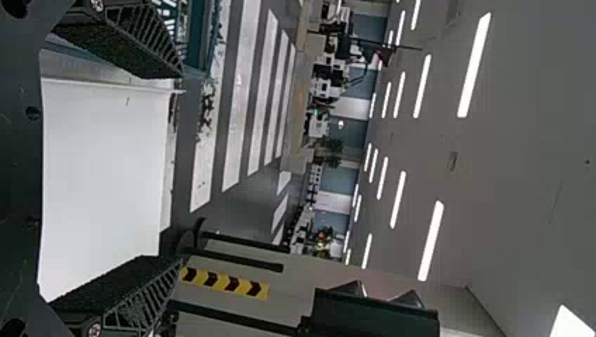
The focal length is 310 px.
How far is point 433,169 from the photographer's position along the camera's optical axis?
473.7 centimetres

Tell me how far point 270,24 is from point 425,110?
10.879ft

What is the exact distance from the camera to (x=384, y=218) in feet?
24.99

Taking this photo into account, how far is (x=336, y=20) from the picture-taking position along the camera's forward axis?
8.40 meters

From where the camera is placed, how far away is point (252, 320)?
1.72 metres

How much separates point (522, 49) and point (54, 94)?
11.843ft

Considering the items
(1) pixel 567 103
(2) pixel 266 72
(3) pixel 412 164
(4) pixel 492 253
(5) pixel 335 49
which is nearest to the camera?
(1) pixel 567 103

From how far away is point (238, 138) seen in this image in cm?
362.2

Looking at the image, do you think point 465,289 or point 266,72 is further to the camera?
point 266,72

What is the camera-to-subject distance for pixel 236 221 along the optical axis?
13.665ft

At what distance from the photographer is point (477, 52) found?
3.78 meters

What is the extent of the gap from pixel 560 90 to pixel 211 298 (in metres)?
3.20

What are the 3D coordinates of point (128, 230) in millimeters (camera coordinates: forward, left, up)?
(627, 351, -133)

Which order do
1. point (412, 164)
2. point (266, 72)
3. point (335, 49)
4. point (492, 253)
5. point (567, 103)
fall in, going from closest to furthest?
point (567, 103)
point (492, 253)
point (266, 72)
point (412, 164)
point (335, 49)

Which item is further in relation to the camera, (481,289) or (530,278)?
(481,289)

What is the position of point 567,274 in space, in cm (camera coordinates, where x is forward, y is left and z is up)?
(190.2, -169.2, -67.8)

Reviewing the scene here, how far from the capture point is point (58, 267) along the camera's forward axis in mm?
473

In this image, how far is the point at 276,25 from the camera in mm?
4397

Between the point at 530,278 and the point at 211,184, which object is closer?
the point at 530,278

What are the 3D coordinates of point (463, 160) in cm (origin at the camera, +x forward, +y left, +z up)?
(371.9, -202.3, 7.8)

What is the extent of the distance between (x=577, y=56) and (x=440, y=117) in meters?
2.68

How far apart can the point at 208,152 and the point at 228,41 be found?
1.05 metres

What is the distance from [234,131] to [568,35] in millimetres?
3045
